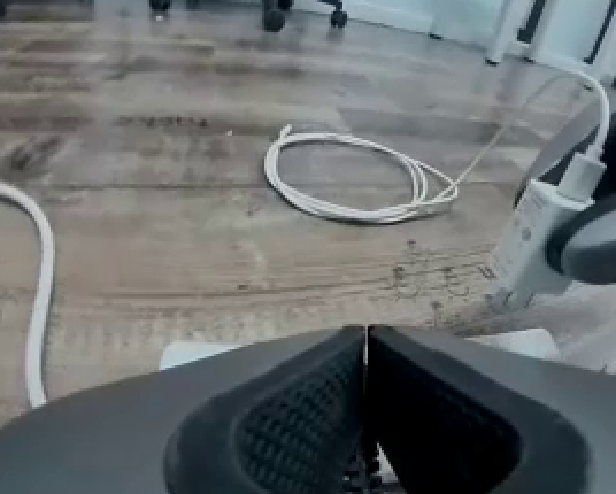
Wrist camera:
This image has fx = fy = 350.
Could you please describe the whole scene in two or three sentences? A dark gripper points out over a surface with a wood-grain look, where a white cable lies loosely coiled. On the right, a white power adapter with a cable plugged into it is held by what looks like another dark gripper, and part of another white cord is visible on the left. Chair casters and white legs can be seen in the background.
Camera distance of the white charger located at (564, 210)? about 11.0 cm
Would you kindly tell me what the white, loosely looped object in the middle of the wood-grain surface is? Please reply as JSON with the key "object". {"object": "coiled cable"}
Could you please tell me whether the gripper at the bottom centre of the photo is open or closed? It looks closed.
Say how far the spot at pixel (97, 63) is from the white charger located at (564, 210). about 67.5 cm
